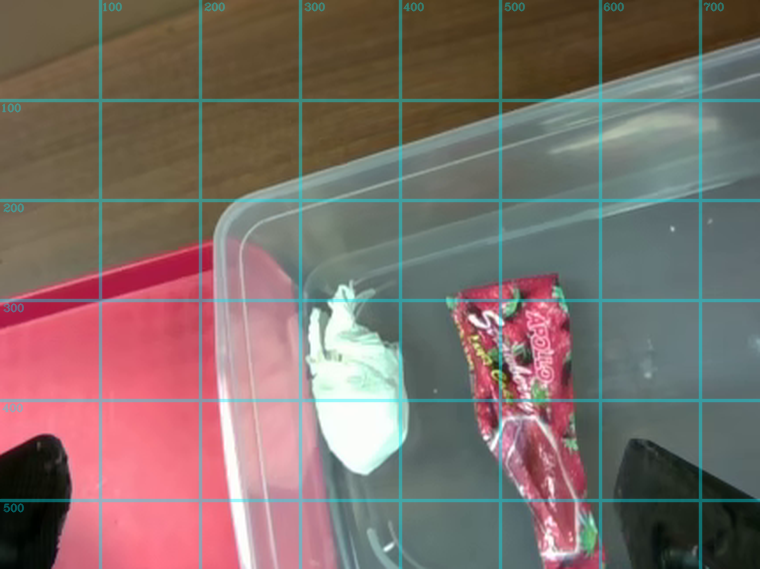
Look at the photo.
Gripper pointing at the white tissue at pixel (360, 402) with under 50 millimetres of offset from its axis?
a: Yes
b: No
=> b
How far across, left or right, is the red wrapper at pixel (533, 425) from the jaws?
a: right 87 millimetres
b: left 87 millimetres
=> a
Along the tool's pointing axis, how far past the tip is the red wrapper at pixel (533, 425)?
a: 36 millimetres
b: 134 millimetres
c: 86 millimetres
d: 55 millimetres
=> b
